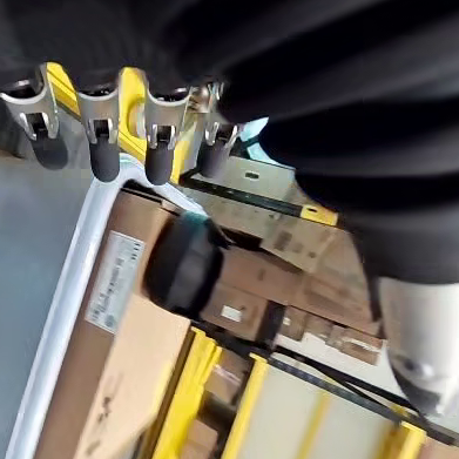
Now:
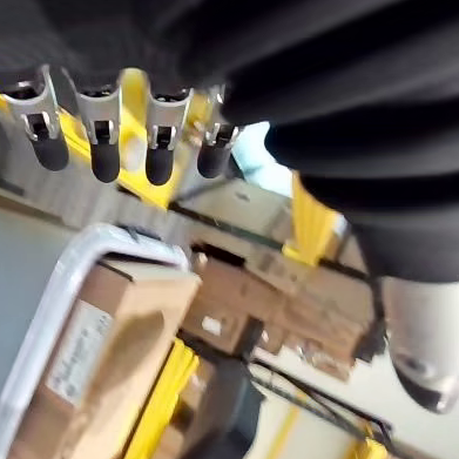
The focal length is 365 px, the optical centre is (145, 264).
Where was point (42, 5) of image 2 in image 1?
on the gripper
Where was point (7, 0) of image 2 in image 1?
on the gripper
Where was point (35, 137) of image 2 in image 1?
on the gripper
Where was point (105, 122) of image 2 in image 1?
on the gripper
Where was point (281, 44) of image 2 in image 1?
on the gripper
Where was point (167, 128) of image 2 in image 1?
on the gripper
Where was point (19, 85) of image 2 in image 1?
on the gripper
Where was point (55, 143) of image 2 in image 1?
on the gripper
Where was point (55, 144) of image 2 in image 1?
on the gripper
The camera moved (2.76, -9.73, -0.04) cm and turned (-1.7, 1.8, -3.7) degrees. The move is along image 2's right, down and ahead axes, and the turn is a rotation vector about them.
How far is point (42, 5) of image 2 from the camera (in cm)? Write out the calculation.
Same point in image 1: it moves with the camera, so can't triangulate
Depth ≈ 6.8 cm
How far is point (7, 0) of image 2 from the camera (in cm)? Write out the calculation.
Same point in image 1: it moves with the camera, so can't triangulate
Depth ≈ 6.7 cm
